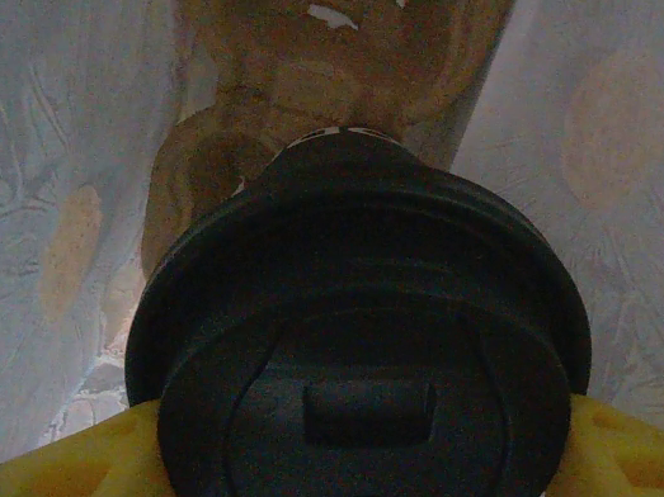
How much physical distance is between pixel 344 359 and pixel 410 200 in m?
0.025

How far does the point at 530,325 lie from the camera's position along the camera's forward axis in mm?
69

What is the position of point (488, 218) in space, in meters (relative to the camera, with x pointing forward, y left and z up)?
(0.074, -0.024, 0.005)

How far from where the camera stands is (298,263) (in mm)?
70

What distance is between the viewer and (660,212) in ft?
0.597

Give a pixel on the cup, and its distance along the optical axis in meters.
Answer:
[353,296], 0.065 meters

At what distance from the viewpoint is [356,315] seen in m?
0.066

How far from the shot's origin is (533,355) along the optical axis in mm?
69

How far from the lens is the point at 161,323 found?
8.3 centimetres

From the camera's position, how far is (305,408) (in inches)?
2.86

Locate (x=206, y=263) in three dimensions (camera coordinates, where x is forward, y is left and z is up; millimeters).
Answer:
(78, 19, -2)

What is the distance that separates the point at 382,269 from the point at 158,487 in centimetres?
4.1

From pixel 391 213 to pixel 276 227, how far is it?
0.058 ft

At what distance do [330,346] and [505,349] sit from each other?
24 mm

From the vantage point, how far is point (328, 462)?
0.077 metres
